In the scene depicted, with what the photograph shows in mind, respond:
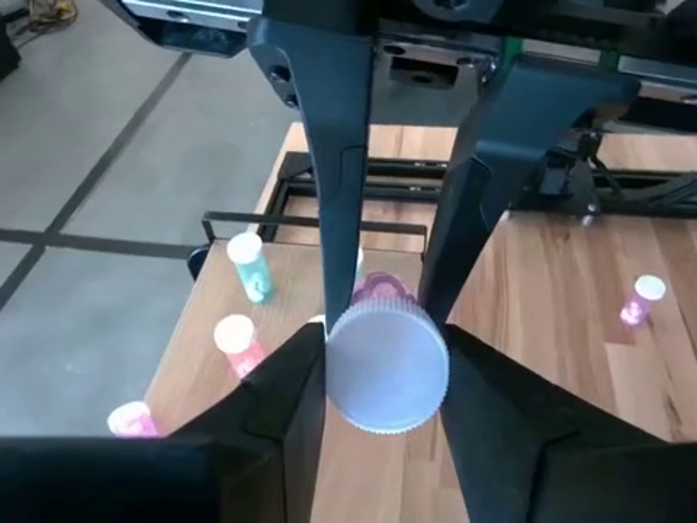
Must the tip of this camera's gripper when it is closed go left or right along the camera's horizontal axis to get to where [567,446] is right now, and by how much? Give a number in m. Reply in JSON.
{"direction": "right", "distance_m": 0.017}

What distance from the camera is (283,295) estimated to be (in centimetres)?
40.3

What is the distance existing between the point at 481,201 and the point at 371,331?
5.6cm

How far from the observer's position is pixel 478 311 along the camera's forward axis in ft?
1.81

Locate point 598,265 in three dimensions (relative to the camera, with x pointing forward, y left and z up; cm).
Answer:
(58.4, -31.2, -0.5)

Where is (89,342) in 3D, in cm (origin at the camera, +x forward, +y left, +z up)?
(156.3, 87.1, -27.1)

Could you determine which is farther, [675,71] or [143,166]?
[143,166]

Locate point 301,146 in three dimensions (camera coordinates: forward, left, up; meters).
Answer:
(0.779, 0.078, 0.191)

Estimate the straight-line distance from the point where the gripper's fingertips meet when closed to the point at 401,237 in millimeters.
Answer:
536

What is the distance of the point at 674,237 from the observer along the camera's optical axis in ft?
1.98

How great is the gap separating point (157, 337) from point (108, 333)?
0.18 metres

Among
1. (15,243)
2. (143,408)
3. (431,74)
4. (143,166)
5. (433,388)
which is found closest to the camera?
(433,388)

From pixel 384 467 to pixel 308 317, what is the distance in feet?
0.43

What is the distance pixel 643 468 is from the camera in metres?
0.04

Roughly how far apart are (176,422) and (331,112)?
28.3 centimetres

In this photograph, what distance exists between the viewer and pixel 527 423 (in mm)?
64

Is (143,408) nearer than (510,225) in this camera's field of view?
Yes

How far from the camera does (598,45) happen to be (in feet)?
0.41

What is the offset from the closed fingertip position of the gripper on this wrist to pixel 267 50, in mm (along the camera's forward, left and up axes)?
(26, 33, 81)

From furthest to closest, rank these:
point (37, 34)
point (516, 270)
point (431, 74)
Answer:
1. point (37, 34)
2. point (516, 270)
3. point (431, 74)

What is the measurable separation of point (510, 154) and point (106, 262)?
76.14 inches

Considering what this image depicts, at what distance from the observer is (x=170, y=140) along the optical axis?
2.32 metres

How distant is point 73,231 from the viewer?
6.323ft

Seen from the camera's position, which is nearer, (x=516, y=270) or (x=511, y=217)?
(x=516, y=270)

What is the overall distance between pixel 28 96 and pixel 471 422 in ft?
11.04

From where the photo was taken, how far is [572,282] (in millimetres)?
569

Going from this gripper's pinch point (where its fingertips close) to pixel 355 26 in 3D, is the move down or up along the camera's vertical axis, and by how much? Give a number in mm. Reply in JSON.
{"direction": "up", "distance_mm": 84}
